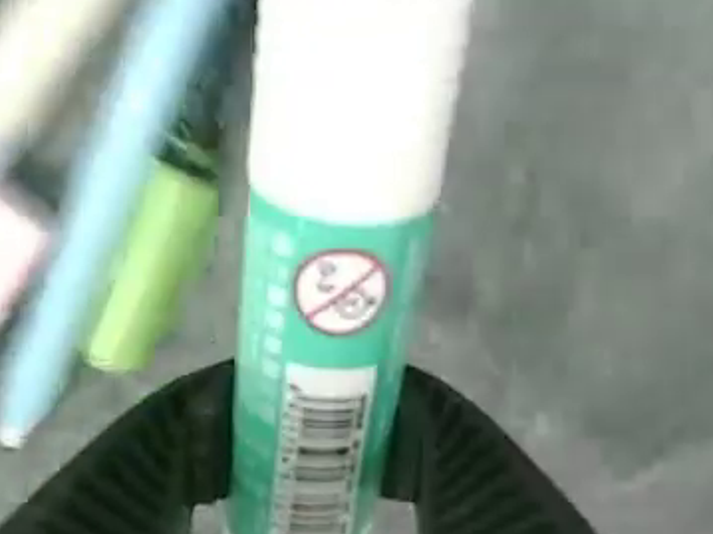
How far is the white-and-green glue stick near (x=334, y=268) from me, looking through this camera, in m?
0.10 meters

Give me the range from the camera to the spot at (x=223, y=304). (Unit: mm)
185 millimeters

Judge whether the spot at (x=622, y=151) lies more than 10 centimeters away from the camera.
yep

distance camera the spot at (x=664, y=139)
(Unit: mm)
182 millimeters

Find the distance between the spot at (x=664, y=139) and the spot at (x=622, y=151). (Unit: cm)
1 centimeter

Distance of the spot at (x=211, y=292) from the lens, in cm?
18 centimeters

